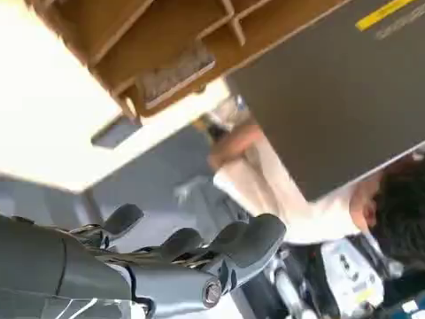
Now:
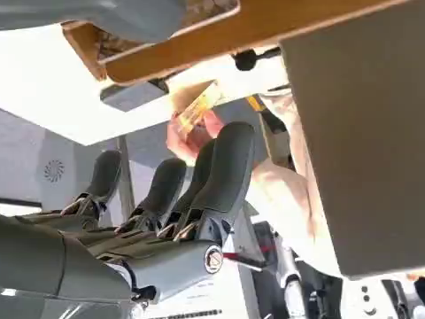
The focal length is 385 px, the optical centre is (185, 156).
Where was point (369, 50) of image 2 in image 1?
[283, 59]
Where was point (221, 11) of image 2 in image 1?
[205, 65]
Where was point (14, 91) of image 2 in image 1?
[23, 157]
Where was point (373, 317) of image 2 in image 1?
[357, 281]
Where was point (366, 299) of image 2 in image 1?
[346, 266]
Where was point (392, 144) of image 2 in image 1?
[315, 115]
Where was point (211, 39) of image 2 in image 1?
[196, 79]
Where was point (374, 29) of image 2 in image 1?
[282, 46]
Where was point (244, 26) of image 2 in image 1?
[213, 68]
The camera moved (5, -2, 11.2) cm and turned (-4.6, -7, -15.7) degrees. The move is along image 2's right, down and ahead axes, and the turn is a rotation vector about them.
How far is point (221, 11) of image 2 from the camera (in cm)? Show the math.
In image 1: (205, 65)
Lens distortion: small
With the camera's turn undone = (205, 65) rotated by (4.6, 7, 15.7) degrees = (282, 46)
Shift in x = 282 - 221 = 61 px
Pixels from centre = 282 - 185 = 97 px
Depth = (focal length * move right - pixels from centre * move ahead) / shift = (385 * 5 - 97 * 11.2) / 61 = (1925 - 1086.4) / 61 = 838.6 / 61 = 13.7 cm
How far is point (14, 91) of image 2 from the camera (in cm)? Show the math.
In image 1: (23, 157)
Lens distortion: small
With the camera's turn undone = (23, 157) rotated by (4.6, 7, 15.7) degrees = (84, 91)
Shift in x = 84 - 14 = 70 px
Pixels from centre = 84 - 185 = -101 px
Depth = (focal length * move right - pixels from centre * move ahead) / shift = (385 * 5 - (-101) * 11.2) / 70 = (1925 - (-1131.2)) / 70 = 3056.2 / 70 = 43.7 cm
